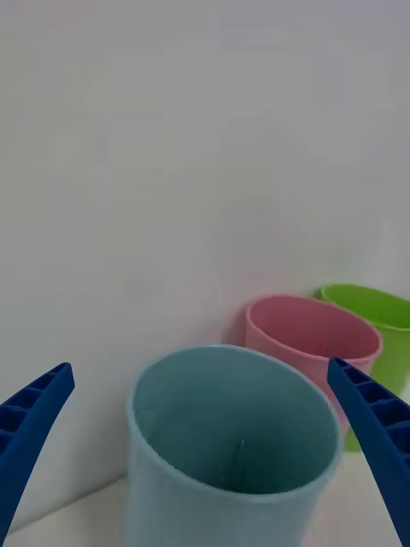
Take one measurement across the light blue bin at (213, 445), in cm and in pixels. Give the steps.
True size: about 14.6 cm
Edges: (131, 446), (341, 446)
Size in pixels = 341 - 131 = 210 px
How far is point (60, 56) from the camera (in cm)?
24.9
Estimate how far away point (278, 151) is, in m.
0.412
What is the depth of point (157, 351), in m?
0.396
